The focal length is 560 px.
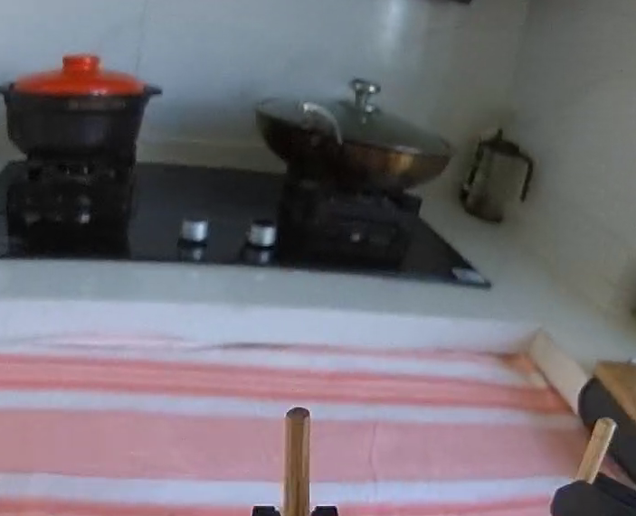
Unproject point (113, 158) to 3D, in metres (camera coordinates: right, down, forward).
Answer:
(-0.286, -0.152, 0.756)

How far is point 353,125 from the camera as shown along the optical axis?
0.768 metres

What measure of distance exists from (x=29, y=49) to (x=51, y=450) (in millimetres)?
806

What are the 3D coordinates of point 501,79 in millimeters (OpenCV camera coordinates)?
(403, -411, 1160)

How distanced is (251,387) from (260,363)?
44 millimetres

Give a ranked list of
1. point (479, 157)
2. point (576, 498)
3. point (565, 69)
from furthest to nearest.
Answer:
1. point (479, 157)
2. point (565, 69)
3. point (576, 498)

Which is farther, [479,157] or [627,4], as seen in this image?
[479,157]

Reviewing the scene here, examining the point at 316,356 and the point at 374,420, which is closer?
the point at 374,420

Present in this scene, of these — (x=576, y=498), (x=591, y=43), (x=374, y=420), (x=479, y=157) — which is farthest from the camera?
(x=479, y=157)

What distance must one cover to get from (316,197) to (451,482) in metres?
0.482

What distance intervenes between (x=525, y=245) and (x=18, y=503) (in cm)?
97.8

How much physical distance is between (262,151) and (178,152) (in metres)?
0.165

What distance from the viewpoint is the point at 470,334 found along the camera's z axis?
68.2 cm

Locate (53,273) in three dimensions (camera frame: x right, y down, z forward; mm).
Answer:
(-288, 7, 567)

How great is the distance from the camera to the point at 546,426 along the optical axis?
23.00 inches

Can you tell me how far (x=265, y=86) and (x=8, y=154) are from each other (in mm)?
510

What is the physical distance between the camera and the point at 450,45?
3.623ft

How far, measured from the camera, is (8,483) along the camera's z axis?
356mm

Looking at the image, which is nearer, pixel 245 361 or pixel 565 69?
pixel 245 361

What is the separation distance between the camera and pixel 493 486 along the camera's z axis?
47.3 cm

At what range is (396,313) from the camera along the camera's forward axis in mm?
641

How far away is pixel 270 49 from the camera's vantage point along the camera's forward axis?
1.025 metres

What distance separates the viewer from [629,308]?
0.857 metres
